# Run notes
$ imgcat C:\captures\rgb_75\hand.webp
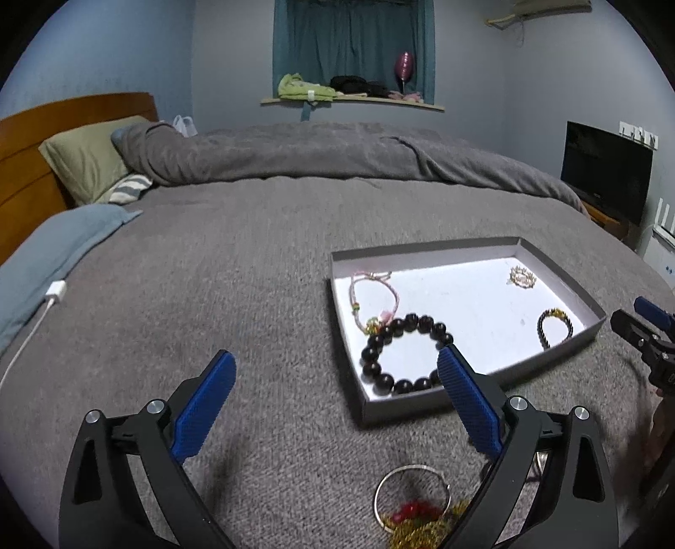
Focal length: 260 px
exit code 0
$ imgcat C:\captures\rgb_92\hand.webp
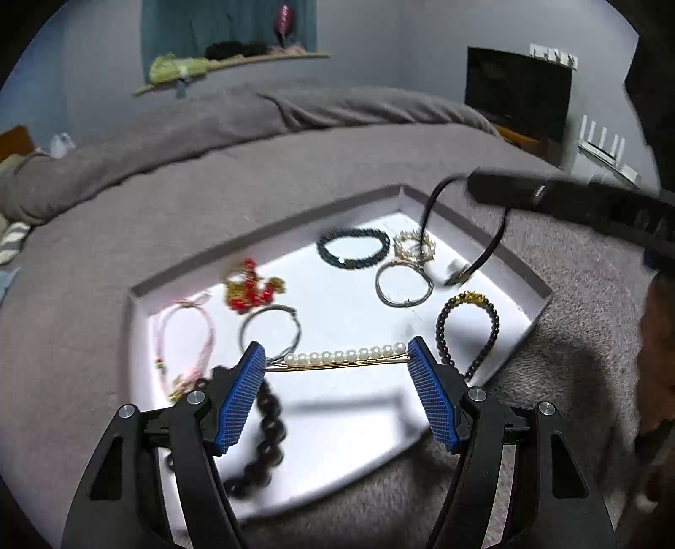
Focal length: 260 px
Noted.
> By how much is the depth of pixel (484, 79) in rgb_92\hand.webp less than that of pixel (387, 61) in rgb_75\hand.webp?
1004 millimeters.
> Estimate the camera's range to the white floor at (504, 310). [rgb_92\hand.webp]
178 millimeters.
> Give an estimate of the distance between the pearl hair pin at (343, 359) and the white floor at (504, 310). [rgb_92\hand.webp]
146 millimeters.
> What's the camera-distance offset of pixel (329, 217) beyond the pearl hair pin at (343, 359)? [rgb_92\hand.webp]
127 millimeters.
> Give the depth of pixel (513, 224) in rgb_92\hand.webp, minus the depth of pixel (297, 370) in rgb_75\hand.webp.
66 millimeters.
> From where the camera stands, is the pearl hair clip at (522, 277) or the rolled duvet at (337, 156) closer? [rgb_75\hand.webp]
The pearl hair clip.
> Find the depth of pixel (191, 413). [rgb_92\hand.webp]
64 millimeters.
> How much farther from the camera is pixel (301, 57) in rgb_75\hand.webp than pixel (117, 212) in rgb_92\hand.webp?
1552 millimeters.
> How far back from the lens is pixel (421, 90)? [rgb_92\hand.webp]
1690 millimeters.
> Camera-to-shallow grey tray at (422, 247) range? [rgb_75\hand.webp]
308 millimeters.
